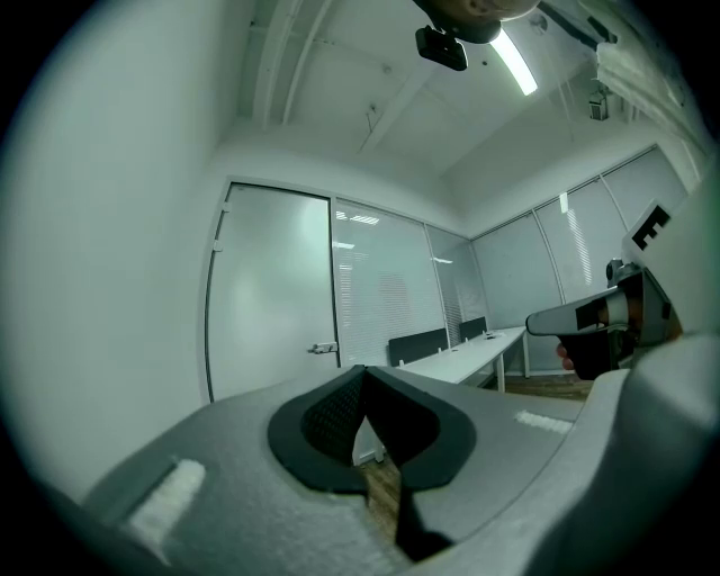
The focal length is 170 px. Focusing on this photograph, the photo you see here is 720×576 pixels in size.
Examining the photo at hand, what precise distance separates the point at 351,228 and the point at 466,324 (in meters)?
1.715

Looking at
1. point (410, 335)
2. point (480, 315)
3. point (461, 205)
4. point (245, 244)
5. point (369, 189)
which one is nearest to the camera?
point (245, 244)

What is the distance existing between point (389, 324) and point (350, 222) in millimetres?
971

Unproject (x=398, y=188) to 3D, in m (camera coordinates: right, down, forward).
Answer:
(0.476, -1.276, 2.033)

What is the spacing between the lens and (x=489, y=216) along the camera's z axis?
2260 mm

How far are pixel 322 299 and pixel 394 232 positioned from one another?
105.6 centimetres

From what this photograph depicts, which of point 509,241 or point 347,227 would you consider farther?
point 509,241

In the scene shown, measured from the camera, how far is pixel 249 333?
35.30 inches

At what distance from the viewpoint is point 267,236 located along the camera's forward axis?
1098mm

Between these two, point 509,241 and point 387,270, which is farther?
point 509,241

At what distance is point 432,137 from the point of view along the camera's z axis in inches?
84.77

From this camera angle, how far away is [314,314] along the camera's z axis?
112.9cm

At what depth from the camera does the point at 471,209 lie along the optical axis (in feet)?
8.345

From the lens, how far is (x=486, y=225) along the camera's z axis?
232.1 centimetres

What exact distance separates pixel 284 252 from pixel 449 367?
1.429 meters

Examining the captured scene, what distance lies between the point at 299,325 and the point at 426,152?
330.4cm

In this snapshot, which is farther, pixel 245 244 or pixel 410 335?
pixel 410 335

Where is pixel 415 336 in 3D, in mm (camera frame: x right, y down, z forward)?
(467, 457, 1421)

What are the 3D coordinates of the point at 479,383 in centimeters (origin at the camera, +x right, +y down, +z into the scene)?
(148.4, 124.5, 172.3)

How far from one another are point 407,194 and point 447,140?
4.943ft

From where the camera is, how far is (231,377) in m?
0.771

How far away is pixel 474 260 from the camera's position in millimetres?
2458

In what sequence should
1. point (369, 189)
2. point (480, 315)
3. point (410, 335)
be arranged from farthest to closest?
point (480, 315) → point (369, 189) → point (410, 335)
